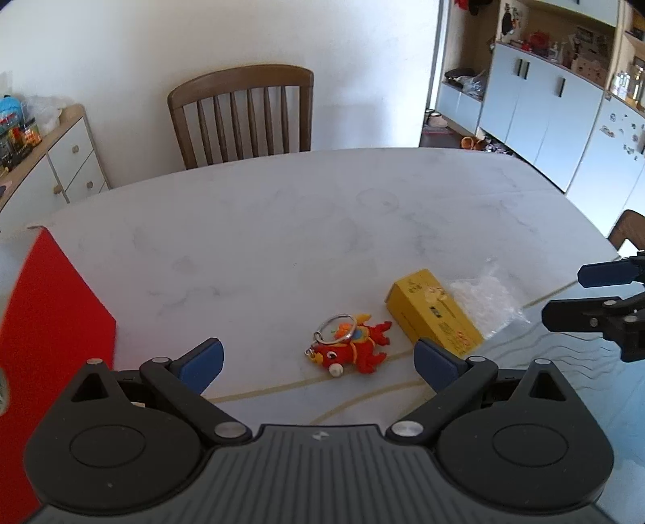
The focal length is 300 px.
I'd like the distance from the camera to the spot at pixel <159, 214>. 30.3cm
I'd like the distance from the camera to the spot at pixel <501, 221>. 31.1cm
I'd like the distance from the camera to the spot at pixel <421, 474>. 4.2cm
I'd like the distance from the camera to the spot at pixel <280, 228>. 28.7cm
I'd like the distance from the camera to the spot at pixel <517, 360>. 19.4cm
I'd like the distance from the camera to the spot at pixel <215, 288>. 23.8cm
